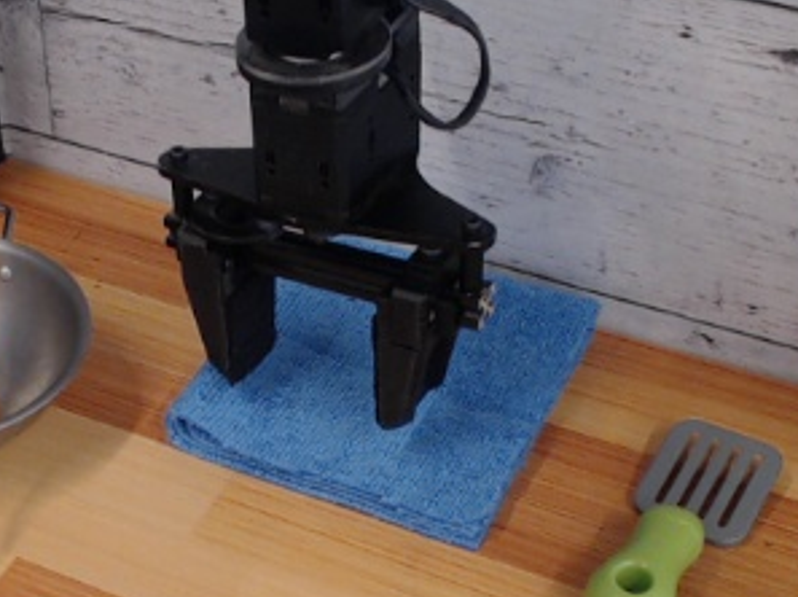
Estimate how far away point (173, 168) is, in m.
0.468
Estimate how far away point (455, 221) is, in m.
0.434
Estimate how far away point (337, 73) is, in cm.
40.8
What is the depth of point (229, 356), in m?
0.492
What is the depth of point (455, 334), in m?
0.468
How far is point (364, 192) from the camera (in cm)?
44.3
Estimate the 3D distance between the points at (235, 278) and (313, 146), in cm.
6.2
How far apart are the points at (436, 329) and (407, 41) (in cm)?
7.7
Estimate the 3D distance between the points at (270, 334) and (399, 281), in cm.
7.6
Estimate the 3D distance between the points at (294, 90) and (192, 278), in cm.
8.2
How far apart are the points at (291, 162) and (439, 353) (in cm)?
7.6
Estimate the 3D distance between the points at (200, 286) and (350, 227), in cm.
5.8
